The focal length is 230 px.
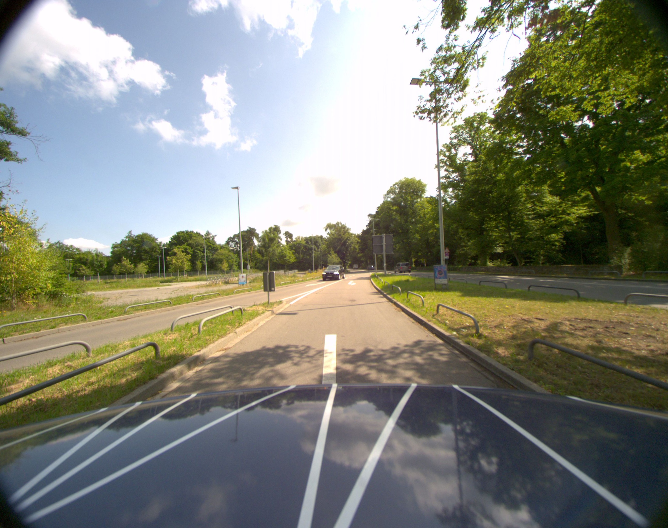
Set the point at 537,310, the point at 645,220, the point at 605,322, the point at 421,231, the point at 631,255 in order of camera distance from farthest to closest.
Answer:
1. the point at 421,231
2. the point at 645,220
3. the point at 631,255
4. the point at 537,310
5. the point at 605,322

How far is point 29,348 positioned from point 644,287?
2293 cm

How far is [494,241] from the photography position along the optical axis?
105 feet

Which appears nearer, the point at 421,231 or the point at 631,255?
the point at 631,255

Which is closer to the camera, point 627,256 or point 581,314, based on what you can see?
point 581,314

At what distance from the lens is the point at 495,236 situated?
2802cm

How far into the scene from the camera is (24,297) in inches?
422

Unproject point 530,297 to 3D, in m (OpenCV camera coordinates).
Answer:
(7.08, 1.13, 8.50)

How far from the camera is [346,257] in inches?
2520

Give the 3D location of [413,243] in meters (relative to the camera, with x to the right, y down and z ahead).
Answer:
(17.20, -5.18, 51.83)

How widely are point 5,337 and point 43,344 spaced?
4.72ft

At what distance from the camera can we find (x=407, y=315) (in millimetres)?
7237

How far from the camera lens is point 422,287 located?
41.6 feet

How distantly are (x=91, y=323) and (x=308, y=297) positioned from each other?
8.34 meters

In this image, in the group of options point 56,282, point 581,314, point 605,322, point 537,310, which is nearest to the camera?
point 605,322

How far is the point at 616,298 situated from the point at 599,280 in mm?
9133

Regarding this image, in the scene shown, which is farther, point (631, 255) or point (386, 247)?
point (386, 247)

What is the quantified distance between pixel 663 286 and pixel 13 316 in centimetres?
2891

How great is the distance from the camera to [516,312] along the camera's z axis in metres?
6.33

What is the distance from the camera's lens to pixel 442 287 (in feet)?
41.0

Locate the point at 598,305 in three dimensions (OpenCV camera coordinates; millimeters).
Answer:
(8078, 1187, 7216)

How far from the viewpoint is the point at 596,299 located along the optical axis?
28.8 feet

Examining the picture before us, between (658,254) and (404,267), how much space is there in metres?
22.2
